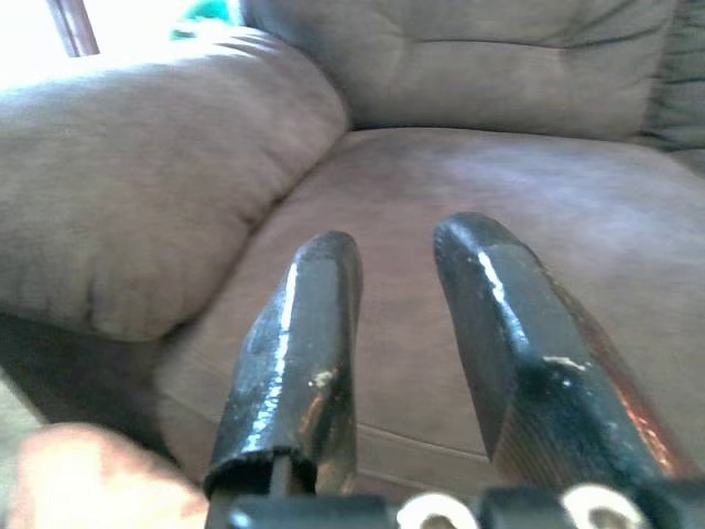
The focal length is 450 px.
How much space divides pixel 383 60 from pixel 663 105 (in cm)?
40.9

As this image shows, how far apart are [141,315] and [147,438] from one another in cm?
16.7

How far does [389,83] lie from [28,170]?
1.646 feet

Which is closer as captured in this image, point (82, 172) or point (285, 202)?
point (82, 172)

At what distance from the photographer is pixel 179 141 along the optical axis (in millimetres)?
361

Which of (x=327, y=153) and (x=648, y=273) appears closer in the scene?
(x=648, y=273)

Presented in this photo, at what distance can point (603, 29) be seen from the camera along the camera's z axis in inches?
24.00

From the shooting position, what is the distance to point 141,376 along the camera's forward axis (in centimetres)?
35.5

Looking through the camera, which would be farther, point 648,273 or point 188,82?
point 188,82

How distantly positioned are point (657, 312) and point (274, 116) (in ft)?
1.34

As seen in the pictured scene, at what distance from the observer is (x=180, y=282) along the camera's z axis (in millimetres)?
316

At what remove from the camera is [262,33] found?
676 millimetres

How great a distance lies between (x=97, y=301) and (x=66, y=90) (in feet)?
0.60

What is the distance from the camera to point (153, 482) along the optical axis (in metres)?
0.37

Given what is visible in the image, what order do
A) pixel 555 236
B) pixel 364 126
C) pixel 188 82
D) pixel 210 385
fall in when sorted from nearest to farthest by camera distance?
pixel 210 385
pixel 555 236
pixel 188 82
pixel 364 126

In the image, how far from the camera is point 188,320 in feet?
1.11

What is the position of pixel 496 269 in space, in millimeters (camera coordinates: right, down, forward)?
(23, 2, 69)

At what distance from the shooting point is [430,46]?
63.8 cm

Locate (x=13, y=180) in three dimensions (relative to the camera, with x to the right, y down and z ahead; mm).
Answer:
(-211, -47, 274)

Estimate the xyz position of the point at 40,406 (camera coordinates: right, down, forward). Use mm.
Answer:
(-320, 153, 448)

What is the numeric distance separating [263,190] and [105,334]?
0.19 m

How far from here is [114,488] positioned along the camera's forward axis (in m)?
0.36

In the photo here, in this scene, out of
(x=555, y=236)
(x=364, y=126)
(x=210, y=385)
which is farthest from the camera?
(x=364, y=126)
